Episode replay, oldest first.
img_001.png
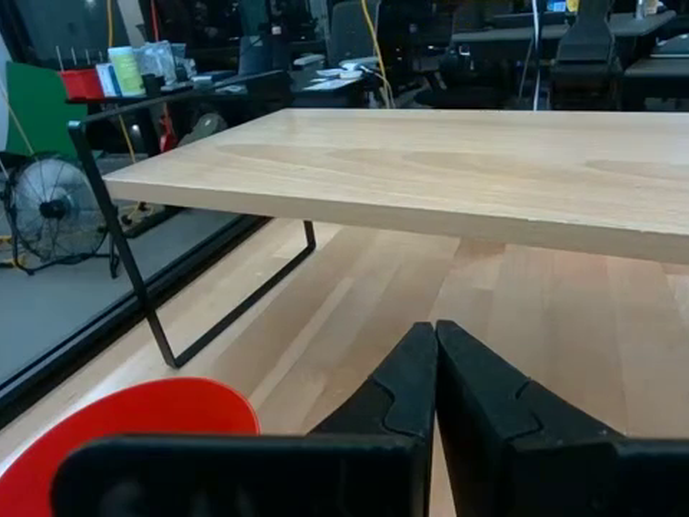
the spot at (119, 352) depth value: 39.0 cm.
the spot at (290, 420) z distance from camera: 30.3 cm.
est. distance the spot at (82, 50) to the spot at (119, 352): 405.6 cm.
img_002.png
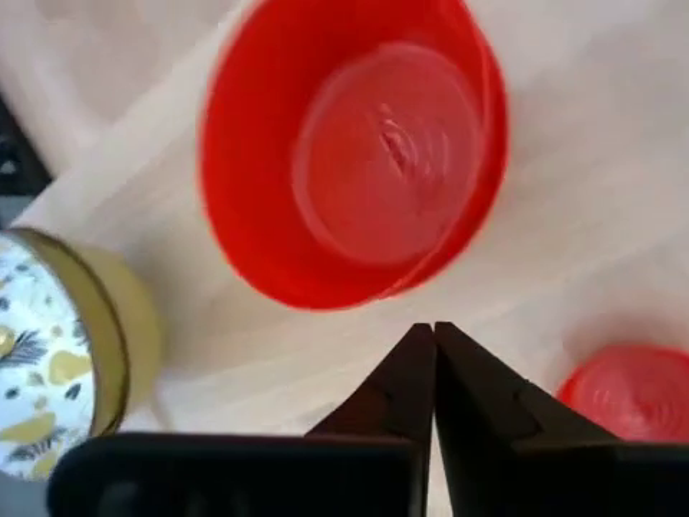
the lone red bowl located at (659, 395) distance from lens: 30.3 cm.
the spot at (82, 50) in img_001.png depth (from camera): 364.9 cm.
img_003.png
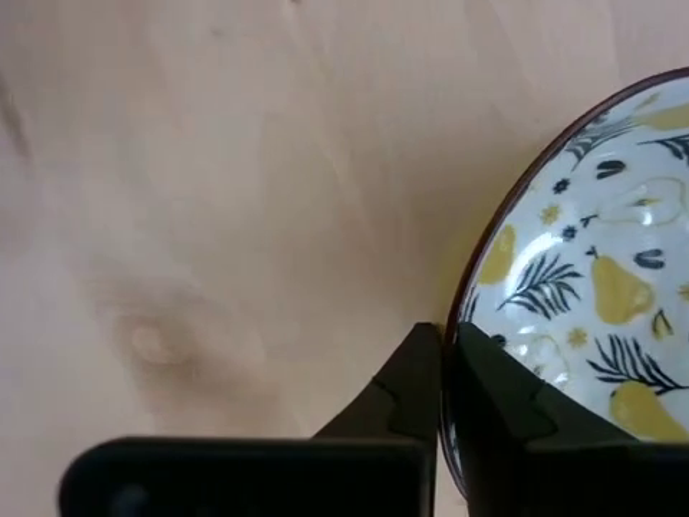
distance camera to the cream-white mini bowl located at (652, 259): 13.8 cm.
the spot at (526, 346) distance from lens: 13.9 cm.
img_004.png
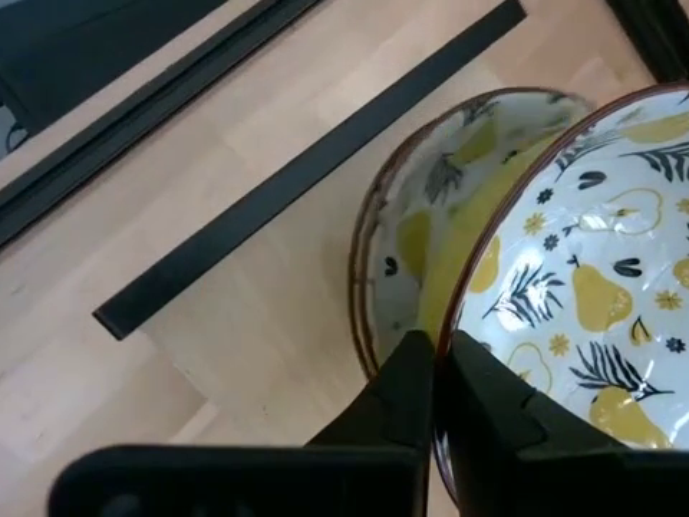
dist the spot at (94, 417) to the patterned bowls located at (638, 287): 30.1 cm.
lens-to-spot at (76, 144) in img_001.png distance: 27.3 cm.
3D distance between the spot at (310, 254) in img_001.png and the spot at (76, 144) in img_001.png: 26.6 cm.
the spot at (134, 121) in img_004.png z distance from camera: 30.2 cm.
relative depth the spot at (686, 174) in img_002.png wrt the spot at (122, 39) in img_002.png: -29.3 cm.
